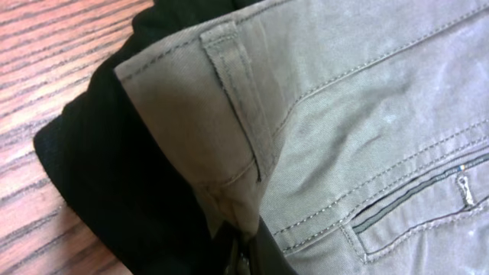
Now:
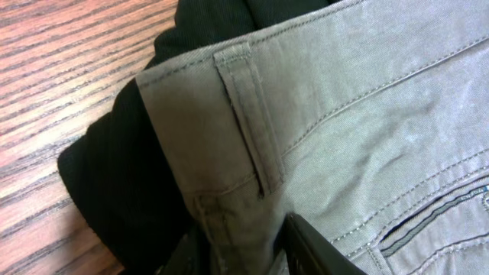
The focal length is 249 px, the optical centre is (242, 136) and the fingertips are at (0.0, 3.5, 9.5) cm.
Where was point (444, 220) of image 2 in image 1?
[419, 199]
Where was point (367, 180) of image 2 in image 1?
[343, 160]
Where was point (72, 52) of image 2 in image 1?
[46, 30]
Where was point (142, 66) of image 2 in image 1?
[120, 46]
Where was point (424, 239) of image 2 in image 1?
[397, 217]
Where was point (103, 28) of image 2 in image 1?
[78, 7]
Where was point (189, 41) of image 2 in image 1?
[167, 21]
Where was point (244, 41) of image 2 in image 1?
[229, 20]
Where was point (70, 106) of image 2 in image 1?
[46, 86]
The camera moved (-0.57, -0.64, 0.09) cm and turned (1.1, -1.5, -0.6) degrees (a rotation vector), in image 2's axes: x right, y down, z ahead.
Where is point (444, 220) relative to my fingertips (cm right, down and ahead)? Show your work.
Same point in image 1: (419, 199)
Lens distortion: small
With the camera's turn undone = (419, 199) rotated by (-1.1, 1.5, 0.6) degrees = (429, 207)
Disparity in x = 429 - 444 = -15 px
Pixels from centre = 429 - 242 = 187 px
Depth = (focal length * move right - pixels from centre * move ahead) / disparity = (249 * (-0.57) - 187 * 0.09) / (-15) = (-141.93 - 16.83) / (-15) = -158.76 / (-15) = 10.6 cm
Right of the camera = (x - centre x) * depth / focal length = (444 - 242) * 10.6 / 249 = 8.6 cm
Down from the camera = (y - centre y) * depth / focal length = (220 - 136) * 10.6 / 249 = 3.6 cm
Offset = (right, down, depth) - fingertips = (8.6, 3.6, 10.6) - (0.0, 3.5, 9.5) = (8.6, 0.1, 1.1) cm
Would closing now pinch that exact spot? no
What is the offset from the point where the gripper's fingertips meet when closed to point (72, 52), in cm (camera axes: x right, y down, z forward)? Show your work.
Same point in image 1: (46, 30)
Lens distortion: small
With the camera's turn undone = (46, 30) rotated by (-1.1, 1.5, 0.6) degrees = (59, 36)
Disparity in y = 36 - 52 = -16 px
Pixels from centre = 36 - 136 = -100 px
Depth = (focal length * move down - pixels from centre * move ahead) / disparity = (249 * (-0.64) - (-100) * 0.09) / (-16) = (-159.36 - (-9)) / (-16) = -150.36 / (-16) = 9.4 cm
Right of the camera = (x - centre x) * depth / focal length = (72 - 242) * 9.4 / 249 = -6.4 cm
Down from the camera = (y - centre y) * depth / focal length = (52 - 136) * 9.4 / 249 = -3.2 cm
Offset = (right, down, depth) - fingertips = (-6.4, -3.2, 9.4) - (0.0, 3.5, 9.5) = (-6.4, -6.7, -0.1) cm
Would closing now pinch that exact spot? no
